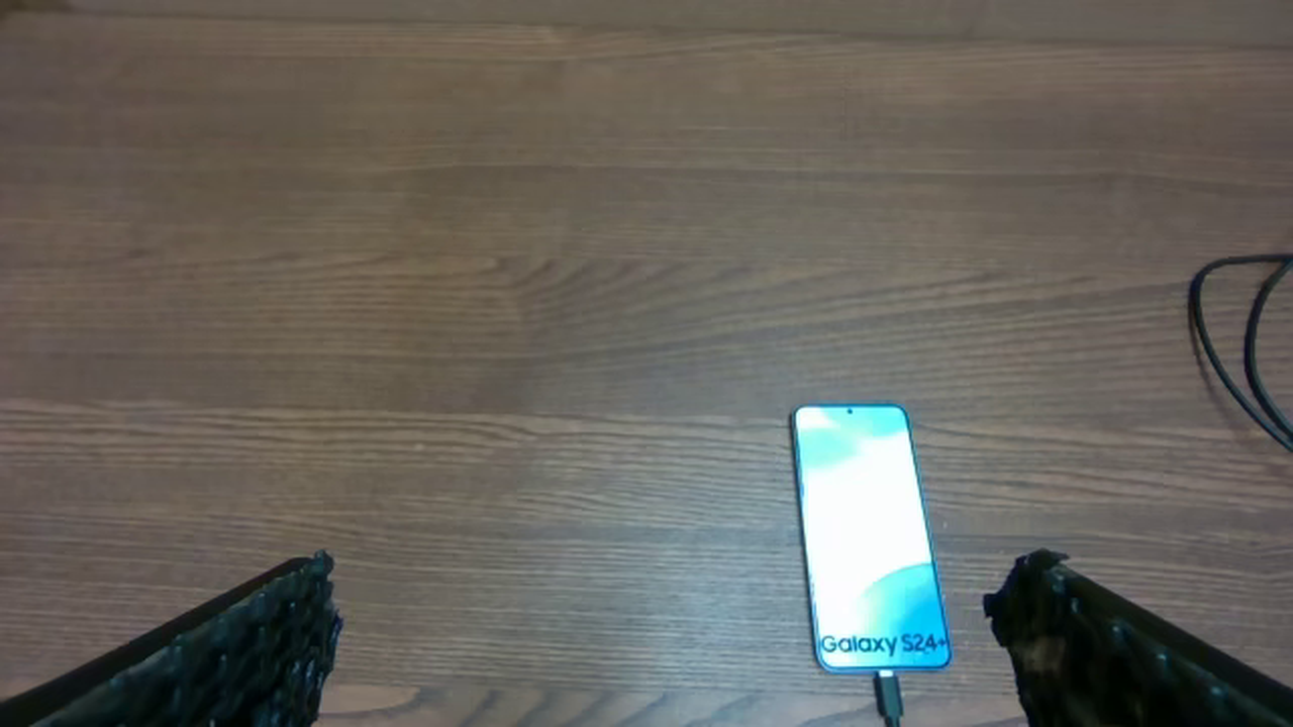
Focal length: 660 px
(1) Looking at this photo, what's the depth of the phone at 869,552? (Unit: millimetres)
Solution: 388 millimetres
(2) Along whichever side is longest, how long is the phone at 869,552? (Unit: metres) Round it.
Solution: 0.16 metres
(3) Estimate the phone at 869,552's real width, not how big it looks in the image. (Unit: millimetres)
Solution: 76 millimetres
